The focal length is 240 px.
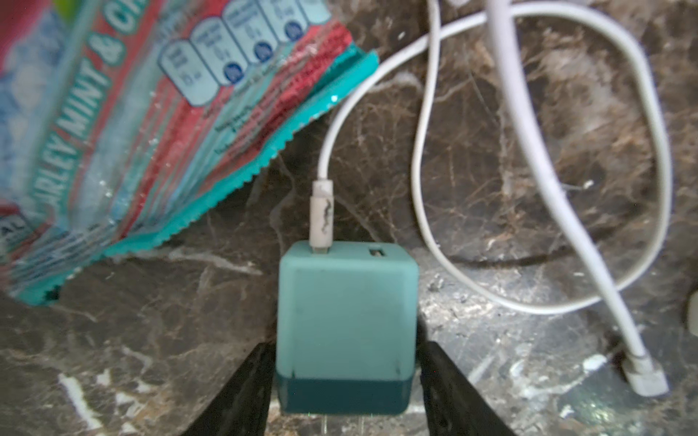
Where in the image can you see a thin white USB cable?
[417, 159]

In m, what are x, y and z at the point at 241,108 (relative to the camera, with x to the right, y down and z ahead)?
(-0.027, -0.026, 0.062)

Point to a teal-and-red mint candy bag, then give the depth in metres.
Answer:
(112, 132), 0.058 metres

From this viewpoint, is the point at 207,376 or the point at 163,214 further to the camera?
the point at 207,376

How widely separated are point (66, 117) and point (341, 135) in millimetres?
69

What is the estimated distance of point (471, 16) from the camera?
79 mm

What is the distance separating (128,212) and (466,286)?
113 mm

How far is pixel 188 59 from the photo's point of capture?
55 mm

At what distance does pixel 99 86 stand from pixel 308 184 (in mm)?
55

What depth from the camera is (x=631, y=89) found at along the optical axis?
84 mm

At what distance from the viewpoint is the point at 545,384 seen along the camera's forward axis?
0.10 metres

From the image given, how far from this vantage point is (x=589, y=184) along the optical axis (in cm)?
8.9

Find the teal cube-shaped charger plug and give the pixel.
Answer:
(346, 301)

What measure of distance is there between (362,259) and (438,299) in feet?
0.14

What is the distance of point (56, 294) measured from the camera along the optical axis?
0.09 m

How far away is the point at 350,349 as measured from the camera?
0.228 feet

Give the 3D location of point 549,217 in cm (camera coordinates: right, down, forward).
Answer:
(7.6, 0.0, 9.1)

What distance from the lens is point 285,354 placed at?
7.0 centimetres

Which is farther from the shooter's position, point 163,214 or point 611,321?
point 611,321
